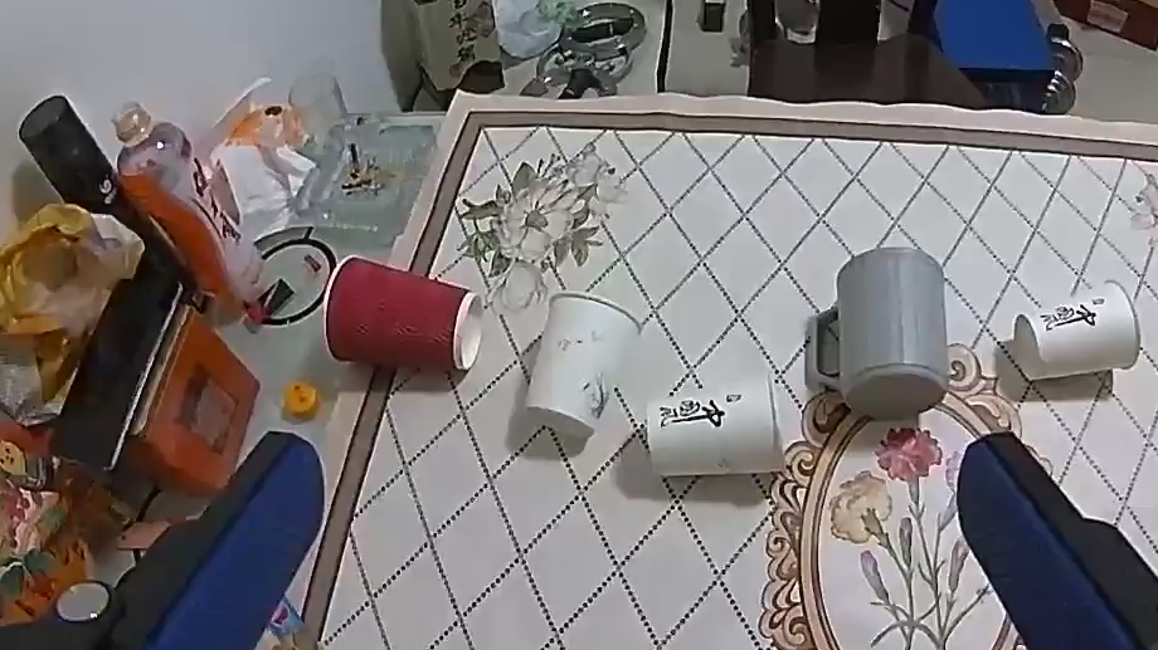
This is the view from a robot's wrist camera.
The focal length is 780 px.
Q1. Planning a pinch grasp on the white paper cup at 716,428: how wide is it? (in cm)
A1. About 6 cm

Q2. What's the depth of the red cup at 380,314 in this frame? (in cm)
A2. About 56 cm

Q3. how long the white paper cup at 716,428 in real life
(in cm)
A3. About 9 cm

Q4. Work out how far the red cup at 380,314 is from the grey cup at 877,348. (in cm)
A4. About 36 cm

